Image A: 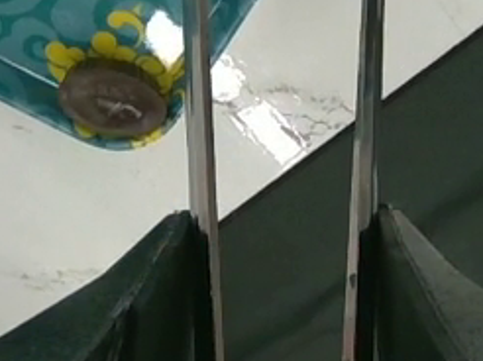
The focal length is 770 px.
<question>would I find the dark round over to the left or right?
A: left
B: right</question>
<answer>A: left</answer>
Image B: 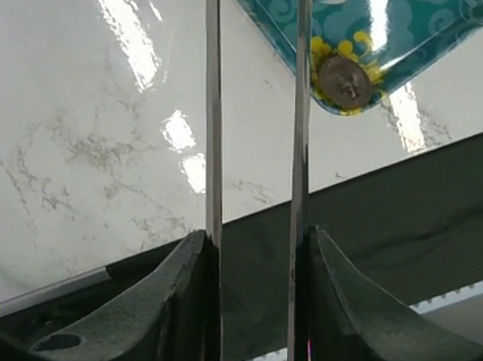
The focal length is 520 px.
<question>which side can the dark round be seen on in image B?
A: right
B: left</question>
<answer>A: right</answer>
